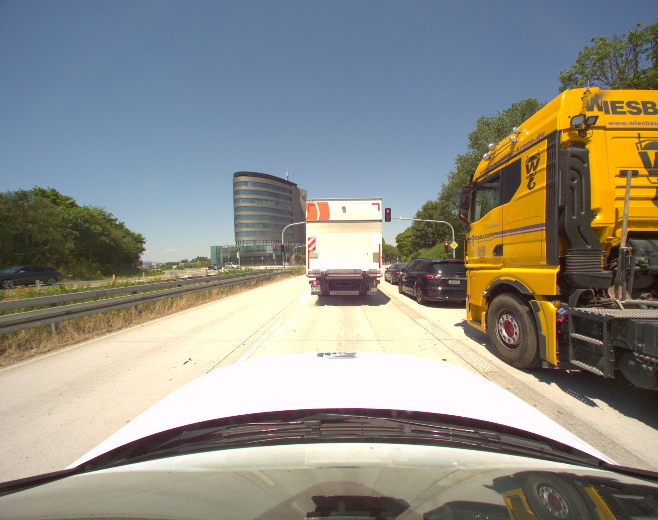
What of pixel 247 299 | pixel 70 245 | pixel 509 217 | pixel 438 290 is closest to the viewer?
pixel 509 217

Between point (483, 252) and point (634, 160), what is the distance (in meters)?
1.96

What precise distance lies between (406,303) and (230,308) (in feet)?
20.0

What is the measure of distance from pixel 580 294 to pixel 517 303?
70cm

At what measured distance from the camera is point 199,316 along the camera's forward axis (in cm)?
713

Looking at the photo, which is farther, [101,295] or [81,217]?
[81,217]

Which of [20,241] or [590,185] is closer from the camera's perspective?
[590,185]

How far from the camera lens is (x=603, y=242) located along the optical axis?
2983 millimetres

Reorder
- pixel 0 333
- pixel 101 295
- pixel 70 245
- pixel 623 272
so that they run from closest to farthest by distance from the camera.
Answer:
pixel 623 272 < pixel 0 333 < pixel 101 295 < pixel 70 245

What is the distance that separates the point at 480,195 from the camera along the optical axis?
178 inches

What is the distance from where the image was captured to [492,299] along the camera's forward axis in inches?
157

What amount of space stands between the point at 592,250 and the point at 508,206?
1115mm

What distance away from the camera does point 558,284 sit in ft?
10.5

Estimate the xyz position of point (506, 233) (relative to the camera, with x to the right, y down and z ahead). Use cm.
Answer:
(262, -36, 372)

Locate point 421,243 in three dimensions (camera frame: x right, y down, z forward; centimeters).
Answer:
(1758, -303, 4930)

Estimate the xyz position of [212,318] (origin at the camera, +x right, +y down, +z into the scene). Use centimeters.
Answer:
(-334, 163, 676)

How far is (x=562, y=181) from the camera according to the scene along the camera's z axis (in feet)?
9.56

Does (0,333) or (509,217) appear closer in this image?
(509,217)

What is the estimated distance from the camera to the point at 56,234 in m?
24.8

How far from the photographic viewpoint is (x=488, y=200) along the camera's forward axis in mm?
4403

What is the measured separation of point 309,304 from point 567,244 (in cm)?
717

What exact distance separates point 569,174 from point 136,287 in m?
9.67

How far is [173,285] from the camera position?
29.0 ft
